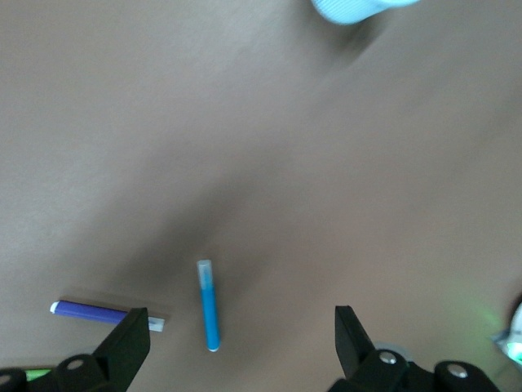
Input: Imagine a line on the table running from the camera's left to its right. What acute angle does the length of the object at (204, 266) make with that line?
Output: ~88°
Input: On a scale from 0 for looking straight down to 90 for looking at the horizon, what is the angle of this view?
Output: ~19°
